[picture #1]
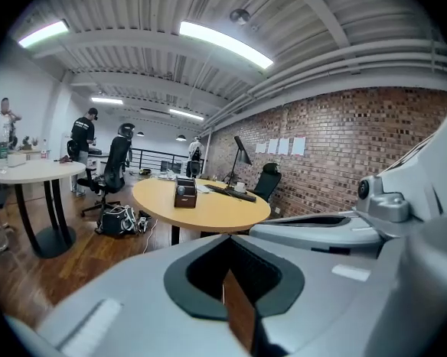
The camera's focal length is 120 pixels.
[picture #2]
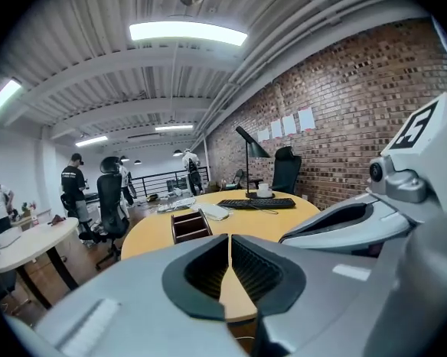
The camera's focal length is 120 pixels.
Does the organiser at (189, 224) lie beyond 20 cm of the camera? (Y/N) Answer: Y
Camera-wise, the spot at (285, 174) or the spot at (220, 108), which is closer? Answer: Closer: the spot at (285, 174)
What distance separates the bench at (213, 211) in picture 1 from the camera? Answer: Approximately 56 cm.
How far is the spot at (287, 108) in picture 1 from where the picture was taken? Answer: It's about 186 cm away.
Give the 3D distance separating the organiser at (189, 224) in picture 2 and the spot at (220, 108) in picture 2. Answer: About 350 cm.
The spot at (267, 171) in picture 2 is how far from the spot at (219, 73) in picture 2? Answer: I'd say 245 cm.
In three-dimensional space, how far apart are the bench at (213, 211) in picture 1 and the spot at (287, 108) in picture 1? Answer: Somewhere around 238 cm.
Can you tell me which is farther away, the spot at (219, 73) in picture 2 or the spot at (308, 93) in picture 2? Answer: It would be the spot at (219, 73) in picture 2.
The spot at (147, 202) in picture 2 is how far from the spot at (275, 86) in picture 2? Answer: Looks like 513 cm.
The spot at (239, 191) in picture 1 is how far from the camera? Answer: I'd say 105 cm.
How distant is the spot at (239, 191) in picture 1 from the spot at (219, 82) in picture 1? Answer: The distance is about 305 cm.
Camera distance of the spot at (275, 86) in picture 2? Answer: 159 cm, roughly.
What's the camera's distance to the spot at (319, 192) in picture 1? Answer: Approximately 132 cm.
